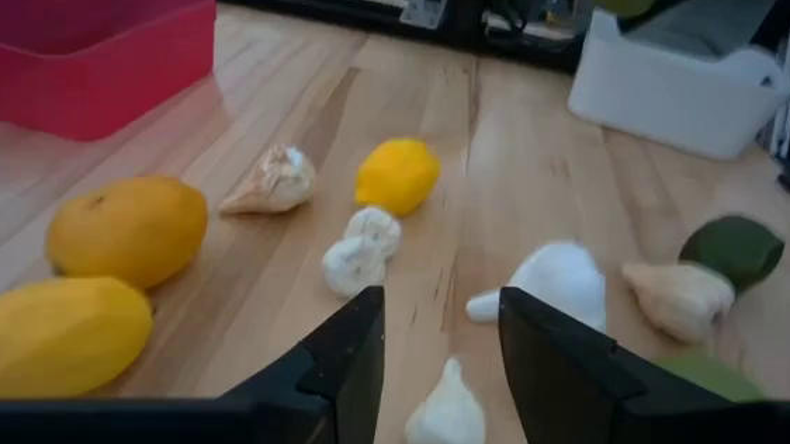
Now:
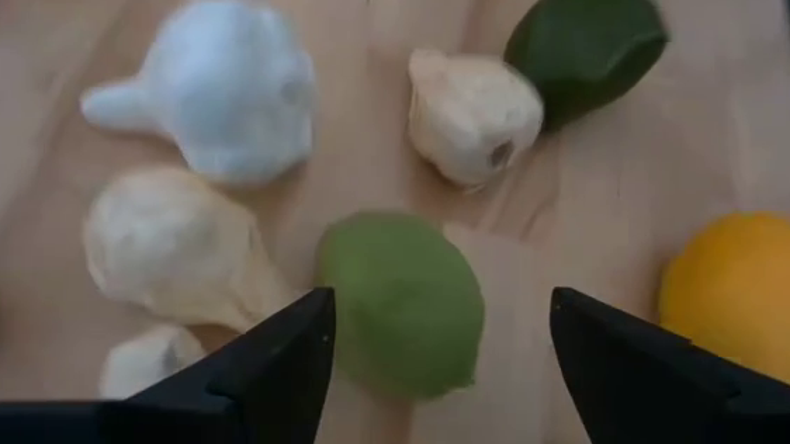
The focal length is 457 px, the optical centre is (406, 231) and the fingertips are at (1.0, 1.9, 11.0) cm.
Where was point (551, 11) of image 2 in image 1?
[708, 236]
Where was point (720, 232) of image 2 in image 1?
out of view
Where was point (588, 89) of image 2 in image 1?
[749, 277]
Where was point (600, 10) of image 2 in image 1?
[740, 233]
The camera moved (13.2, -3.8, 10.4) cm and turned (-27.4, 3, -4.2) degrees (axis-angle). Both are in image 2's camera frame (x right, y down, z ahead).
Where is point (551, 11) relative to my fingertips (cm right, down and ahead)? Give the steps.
Same point in image 1: (708, 236)
Lens distortion: small
Without the rotation = (708, 236) rotated by (27.4, -3, 4.2) degrees = (711, 29)
Parallax in x = 711 - 551 = 160 px
Pixels from centre = 711 - 406 = 305 px
Depth = (focal length × move right - pixels from centre × move ahead) / parallax = (457 × 13.2 - 305 × 10.4) / 160 = (6032.4 - 3172) / 160 = 2860.4 / 160 = 17.9 cm
Right of the camera = (x - centre x) × depth / focal length = (551 - 406) × 17.9 / 457 = 5.7 cm
Down from the camera = (y - centre y) × depth / focal length = (11 - 231) × 17.9 / 457 = -8.6 cm
From the fingertips = (right, down, depth) - fingertips = (5.7, -8.6, 17.9) - (1.0, 1.9, 11.0) = (4.7, -10.5, 6.9) cm
Would the fingertips close on that exact spot? no
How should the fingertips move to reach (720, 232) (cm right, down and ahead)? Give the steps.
Same point in image 1: out of view, so can't triangulate
Depth ≈ 16.1 cm
Right of the camera = (x - centre x) × depth / focal length = (720 - 406) × 16.1 / 457 = 11.1 cm
Down from the camera = (y - centre y) × depth / focal length = (232 - 231) × 16.1 / 457 = 0.0 cm
From the fingertips = (right, down, depth) - fingertips = (11.1, 0.0, 16.1) - (1.0, 1.9, 11.0) = (10.1, -1.9, 5.1) cm
Would the fingertips close on that exact spot? no
